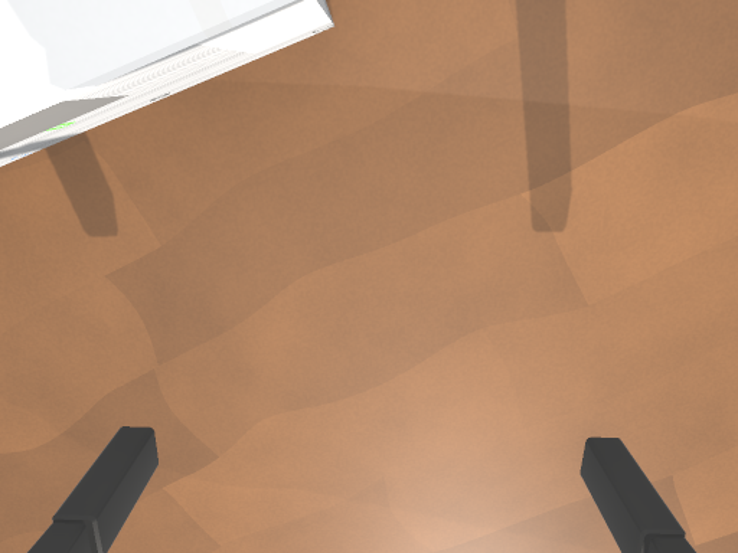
### Between the point at (231, 406) and the point at (581, 170), which is further from where the shot was taken?
point at (231, 406)

### What is the depth value of the point at (118, 323)? Give it in mm. Number only.
130

### So how far away from us is the point at (405, 88) in this picture? Give it in mm. Number only.
110

### What's the range from the camera to the point at (591, 195)? Give it in mm. Number only.
118

### depth from camera for the point at (686, 157)
Give it in mm. Number only.
116

